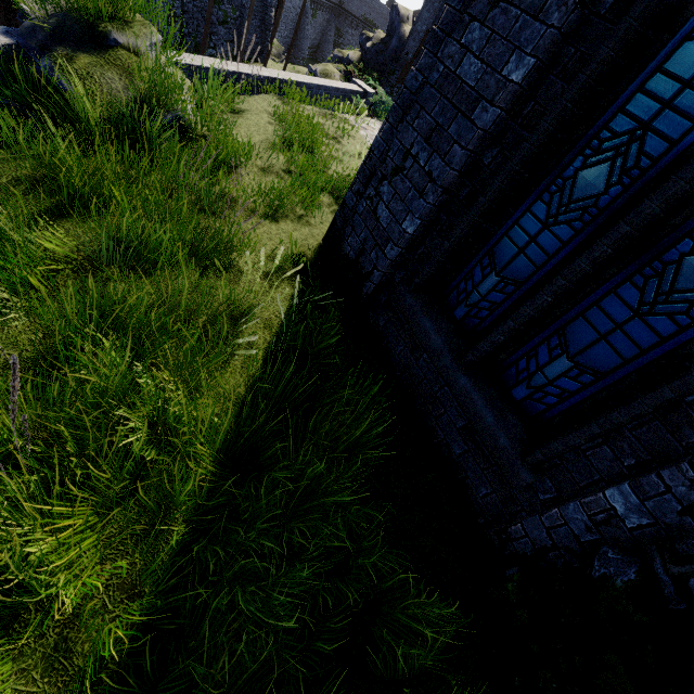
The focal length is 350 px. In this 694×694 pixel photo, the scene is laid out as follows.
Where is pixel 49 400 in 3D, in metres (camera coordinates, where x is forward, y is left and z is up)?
(2.35, 2.02, -0.36)

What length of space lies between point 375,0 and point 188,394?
61851mm

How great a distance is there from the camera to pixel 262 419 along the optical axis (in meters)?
2.93

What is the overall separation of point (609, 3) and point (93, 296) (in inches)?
175

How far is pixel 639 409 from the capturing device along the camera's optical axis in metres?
2.35

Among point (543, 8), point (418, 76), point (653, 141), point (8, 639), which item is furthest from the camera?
point (418, 76)

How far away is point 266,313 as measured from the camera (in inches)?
156

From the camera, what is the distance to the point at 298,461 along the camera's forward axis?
278 cm

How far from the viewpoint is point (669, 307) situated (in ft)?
7.79

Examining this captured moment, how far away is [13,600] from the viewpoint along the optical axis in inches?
70.0

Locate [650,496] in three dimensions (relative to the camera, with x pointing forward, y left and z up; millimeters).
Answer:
(2254, -1969, -968)

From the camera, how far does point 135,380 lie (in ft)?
8.33

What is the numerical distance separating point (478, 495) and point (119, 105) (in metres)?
6.26

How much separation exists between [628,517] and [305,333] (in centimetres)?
322

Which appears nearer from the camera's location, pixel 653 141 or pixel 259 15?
pixel 653 141

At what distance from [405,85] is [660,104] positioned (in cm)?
255

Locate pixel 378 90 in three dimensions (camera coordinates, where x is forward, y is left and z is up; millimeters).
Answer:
(13898, -1281, 10272)

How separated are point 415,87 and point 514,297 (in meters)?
2.60

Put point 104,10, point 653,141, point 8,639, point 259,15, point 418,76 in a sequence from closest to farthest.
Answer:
point 8,639 < point 653,141 < point 418,76 < point 104,10 < point 259,15

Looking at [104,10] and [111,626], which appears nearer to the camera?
[111,626]

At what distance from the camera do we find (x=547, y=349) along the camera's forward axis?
3.01 m

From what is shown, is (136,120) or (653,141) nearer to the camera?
(653,141)

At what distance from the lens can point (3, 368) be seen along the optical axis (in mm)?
2602
